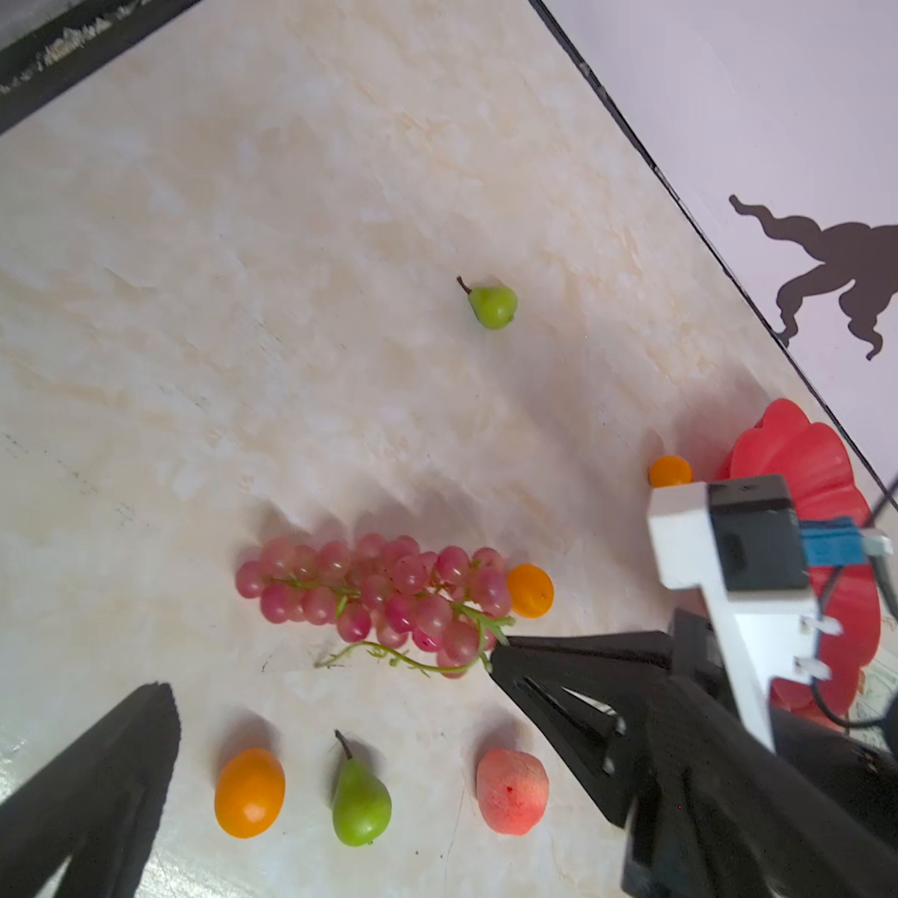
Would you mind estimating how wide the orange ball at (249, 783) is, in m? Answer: 0.031 m
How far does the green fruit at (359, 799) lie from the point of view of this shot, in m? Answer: 0.259 m
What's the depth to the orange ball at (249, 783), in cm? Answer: 23.4 cm
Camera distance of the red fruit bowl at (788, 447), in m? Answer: 0.501 m
